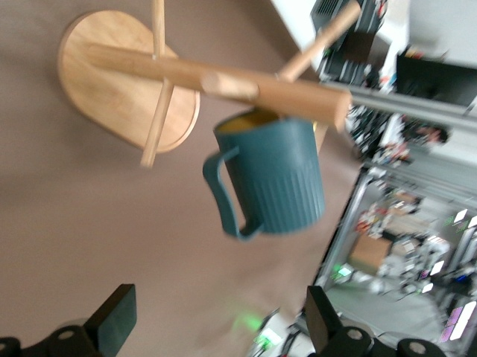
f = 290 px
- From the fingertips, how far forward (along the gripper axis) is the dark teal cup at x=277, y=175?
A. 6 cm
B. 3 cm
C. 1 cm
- A
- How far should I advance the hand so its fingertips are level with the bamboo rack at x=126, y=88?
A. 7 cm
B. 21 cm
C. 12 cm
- B
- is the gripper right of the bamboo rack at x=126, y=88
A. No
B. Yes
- B
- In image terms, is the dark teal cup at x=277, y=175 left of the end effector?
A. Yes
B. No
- B
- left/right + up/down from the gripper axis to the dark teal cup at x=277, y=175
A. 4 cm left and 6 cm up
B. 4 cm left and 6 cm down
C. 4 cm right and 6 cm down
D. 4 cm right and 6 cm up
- D
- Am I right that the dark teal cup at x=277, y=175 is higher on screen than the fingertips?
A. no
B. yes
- B
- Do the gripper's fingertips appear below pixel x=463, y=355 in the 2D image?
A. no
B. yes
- A
